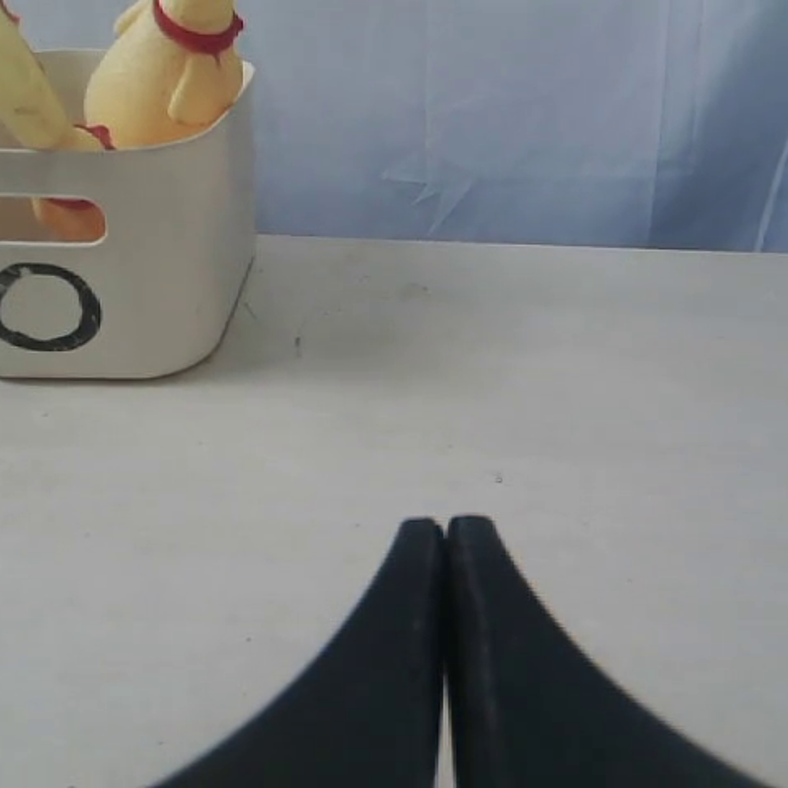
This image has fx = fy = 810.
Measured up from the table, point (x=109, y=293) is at 6.5 centimetres.
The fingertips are 18.3 centimetres off the table.
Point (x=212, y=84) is 16.1 centimetres above the table.
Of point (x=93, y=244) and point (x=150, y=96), point (x=93, y=244) is lower.
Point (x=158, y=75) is 16.5 centimetres above the table.
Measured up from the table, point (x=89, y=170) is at 13.8 centimetres.
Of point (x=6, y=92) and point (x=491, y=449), point (x=6, y=92) is higher.
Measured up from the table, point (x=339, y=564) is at 0.0 centimetres.
